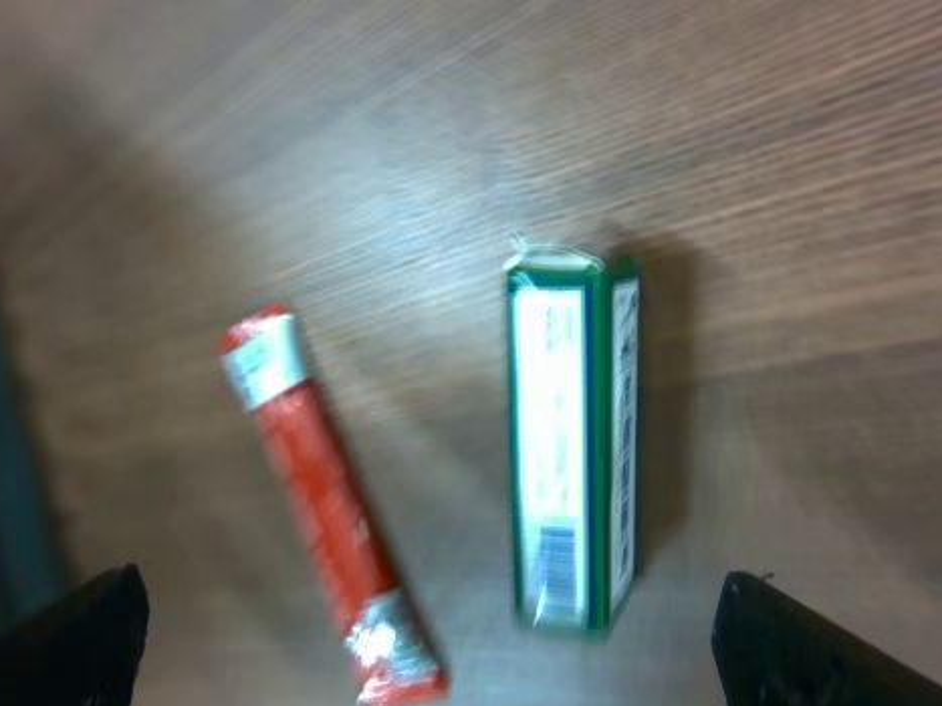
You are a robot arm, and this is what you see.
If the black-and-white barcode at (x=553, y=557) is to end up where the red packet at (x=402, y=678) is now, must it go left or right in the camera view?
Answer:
left
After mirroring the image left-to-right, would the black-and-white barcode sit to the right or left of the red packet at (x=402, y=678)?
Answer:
left
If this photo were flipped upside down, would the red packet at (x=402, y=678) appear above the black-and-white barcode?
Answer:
yes
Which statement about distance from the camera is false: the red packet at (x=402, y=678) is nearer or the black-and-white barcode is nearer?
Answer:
the red packet is nearer
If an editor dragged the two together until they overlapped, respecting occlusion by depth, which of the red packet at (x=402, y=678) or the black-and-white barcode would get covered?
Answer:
the red packet
